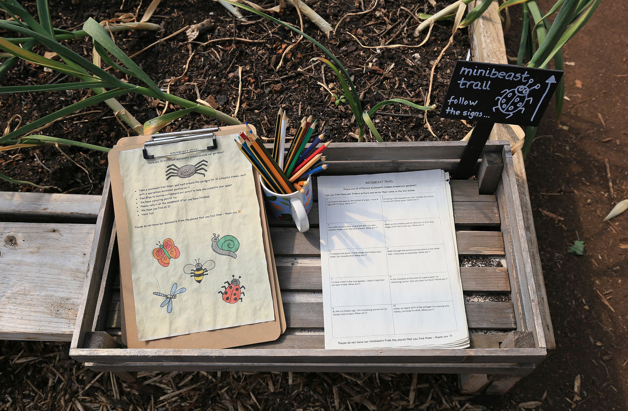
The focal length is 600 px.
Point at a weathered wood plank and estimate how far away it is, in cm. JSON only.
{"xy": [320, 354], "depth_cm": 82.3}
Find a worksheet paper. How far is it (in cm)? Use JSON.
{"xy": [194, 238], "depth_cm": 93.2}
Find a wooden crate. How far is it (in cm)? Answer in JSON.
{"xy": [303, 295], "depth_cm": 93.4}
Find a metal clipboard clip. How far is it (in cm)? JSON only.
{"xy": [180, 138], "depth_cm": 97.3}
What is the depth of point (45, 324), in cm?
98.1
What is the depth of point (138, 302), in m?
0.897
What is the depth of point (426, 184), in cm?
99.6
